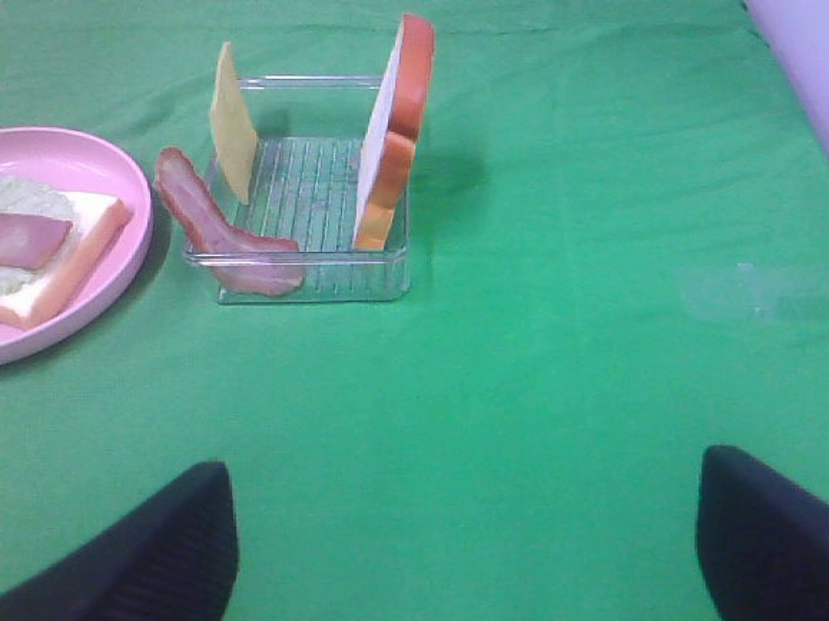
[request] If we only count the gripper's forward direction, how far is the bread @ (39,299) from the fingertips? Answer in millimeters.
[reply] 309 millimeters
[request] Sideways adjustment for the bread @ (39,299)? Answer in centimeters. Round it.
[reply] left: 24 centimeters
